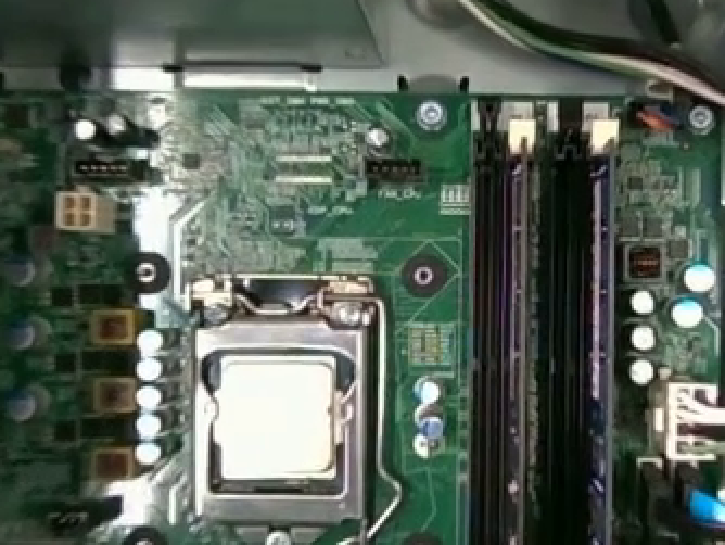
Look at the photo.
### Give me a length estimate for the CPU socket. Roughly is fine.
7cm

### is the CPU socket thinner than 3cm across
nope

